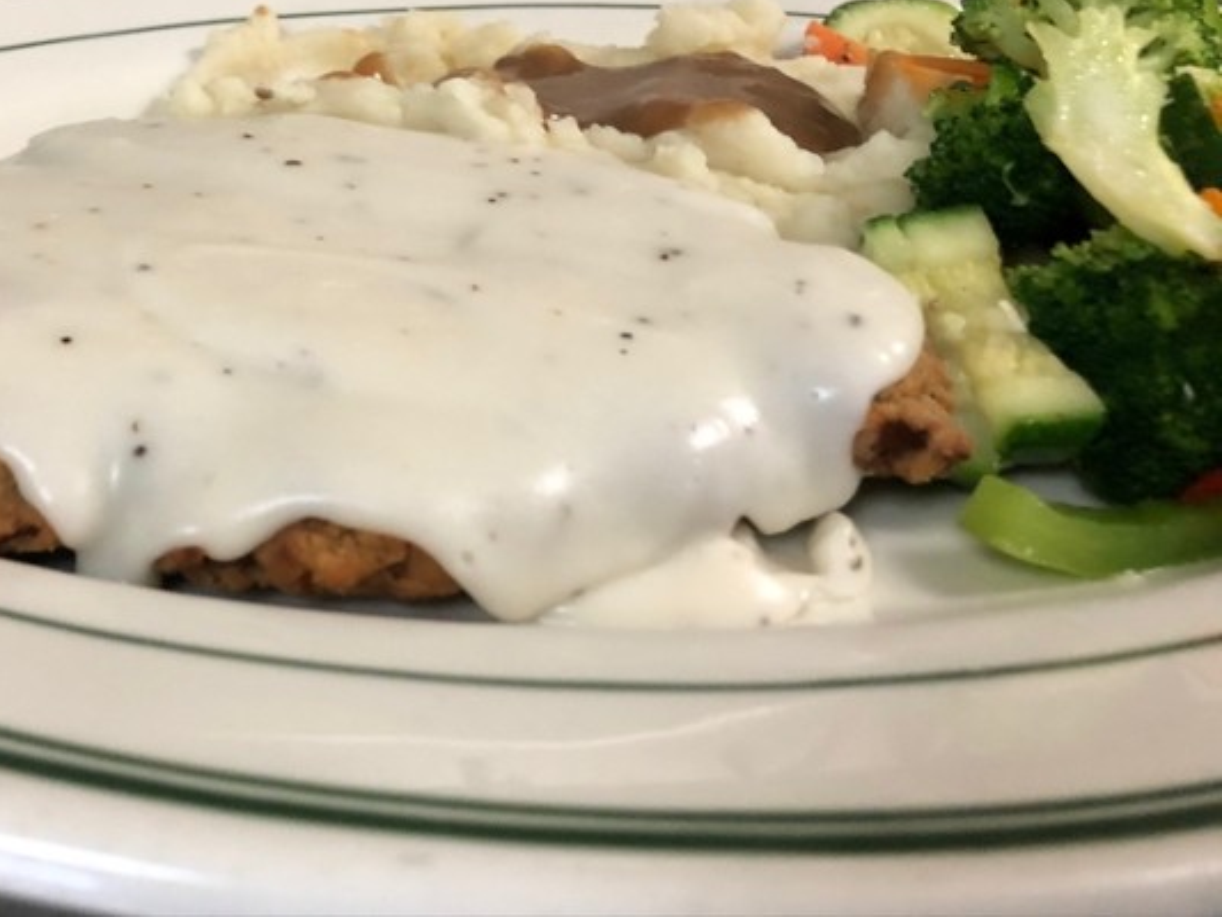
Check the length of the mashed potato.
Roughly 12.2 cm.
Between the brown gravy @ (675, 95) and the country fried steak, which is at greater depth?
The brown gravy is the farther one.
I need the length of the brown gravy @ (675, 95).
Around 6.3 cm long.
